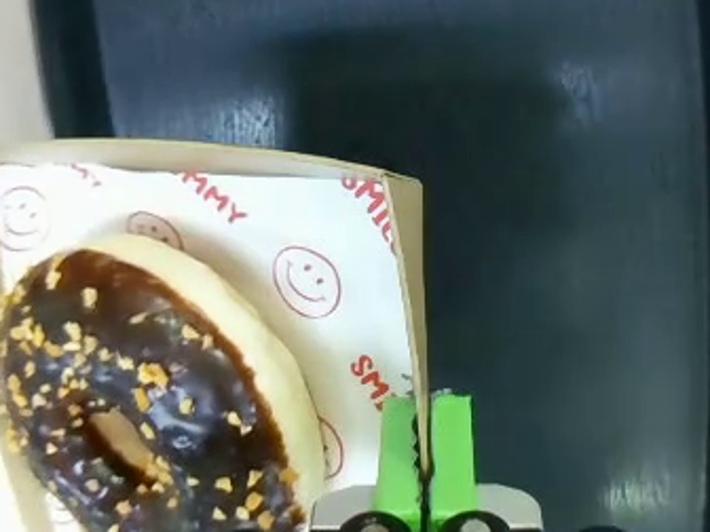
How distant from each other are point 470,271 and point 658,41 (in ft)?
0.40

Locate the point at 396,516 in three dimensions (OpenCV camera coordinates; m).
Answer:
(0.006, 0.038, 0.111)

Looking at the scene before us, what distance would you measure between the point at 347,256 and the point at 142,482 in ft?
0.23

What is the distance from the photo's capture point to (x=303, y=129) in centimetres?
31.1

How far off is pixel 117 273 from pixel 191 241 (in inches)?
0.67

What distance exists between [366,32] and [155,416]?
7.64 inches

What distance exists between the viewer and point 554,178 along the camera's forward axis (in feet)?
0.98

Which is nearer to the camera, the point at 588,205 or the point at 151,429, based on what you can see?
the point at 151,429

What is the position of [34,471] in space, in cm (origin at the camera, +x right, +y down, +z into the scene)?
(-8.1, 5.2, 17.6)

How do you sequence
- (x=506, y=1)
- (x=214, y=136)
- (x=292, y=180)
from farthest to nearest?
1. (x=214, y=136)
2. (x=506, y=1)
3. (x=292, y=180)

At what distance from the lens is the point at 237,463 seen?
15.0 centimetres

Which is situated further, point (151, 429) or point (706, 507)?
point (706, 507)

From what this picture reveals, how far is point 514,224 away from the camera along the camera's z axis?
308mm

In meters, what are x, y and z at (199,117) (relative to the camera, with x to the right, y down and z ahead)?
(-0.067, -0.063, 0.317)

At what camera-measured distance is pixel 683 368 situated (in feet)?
1.03

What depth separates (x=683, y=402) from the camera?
0.32 meters

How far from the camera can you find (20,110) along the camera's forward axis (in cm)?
33.7

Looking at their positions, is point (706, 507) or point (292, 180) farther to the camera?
point (706, 507)

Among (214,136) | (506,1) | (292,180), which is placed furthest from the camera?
(214,136)

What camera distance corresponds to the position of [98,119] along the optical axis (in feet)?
1.05

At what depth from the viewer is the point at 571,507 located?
34.6 cm

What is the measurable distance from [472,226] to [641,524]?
0.570 ft

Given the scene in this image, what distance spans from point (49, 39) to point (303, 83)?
4.37 inches
